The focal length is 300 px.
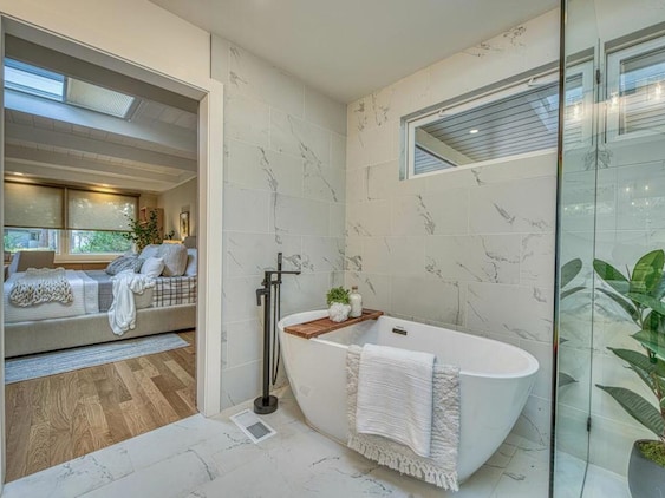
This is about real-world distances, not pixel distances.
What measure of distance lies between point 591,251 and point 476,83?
4.11 ft

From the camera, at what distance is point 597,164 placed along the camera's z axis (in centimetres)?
154

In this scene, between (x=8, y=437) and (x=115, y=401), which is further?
(x=115, y=401)

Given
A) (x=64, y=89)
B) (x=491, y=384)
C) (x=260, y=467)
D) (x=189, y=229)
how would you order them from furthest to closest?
(x=189, y=229) → (x=64, y=89) → (x=260, y=467) → (x=491, y=384)

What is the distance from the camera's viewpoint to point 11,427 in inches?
71.1

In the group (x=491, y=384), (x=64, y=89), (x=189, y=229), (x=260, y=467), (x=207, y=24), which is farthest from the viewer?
(x=189, y=229)

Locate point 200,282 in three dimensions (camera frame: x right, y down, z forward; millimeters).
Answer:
(-851, 218, 1953)

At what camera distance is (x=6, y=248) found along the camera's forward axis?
581cm

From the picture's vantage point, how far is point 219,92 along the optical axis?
194cm

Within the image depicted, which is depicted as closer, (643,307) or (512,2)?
(643,307)

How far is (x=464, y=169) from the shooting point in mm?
2011

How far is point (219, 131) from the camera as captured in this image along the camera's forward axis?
6.36 ft

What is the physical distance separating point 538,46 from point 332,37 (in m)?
1.21

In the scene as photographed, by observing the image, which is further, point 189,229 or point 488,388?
point 189,229

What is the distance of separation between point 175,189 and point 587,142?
6.74 m

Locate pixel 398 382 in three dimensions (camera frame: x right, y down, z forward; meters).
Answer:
(0.29, 0.59, 1.30)

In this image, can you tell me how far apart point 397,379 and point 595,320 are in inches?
43.6

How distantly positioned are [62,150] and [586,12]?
21.1 ft

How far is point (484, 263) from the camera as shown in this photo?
191 centimetres

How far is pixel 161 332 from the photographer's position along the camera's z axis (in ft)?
12.0

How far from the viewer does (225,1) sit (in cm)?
164

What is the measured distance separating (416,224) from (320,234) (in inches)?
31.3

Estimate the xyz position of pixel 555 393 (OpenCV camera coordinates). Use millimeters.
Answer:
(1016, 658, 1338)
